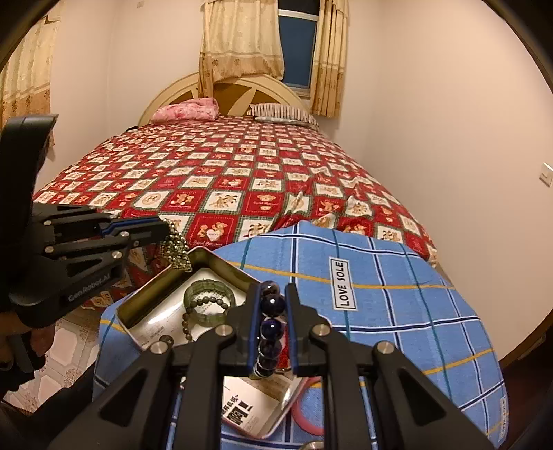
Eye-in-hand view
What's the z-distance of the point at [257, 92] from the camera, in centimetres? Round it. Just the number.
175
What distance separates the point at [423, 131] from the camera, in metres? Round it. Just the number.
1.17
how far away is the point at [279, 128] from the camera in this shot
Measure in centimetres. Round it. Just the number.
144
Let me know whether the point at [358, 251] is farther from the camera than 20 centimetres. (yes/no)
yes
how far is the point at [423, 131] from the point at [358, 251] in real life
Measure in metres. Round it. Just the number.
1.57
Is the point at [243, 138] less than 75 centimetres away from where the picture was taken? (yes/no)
no
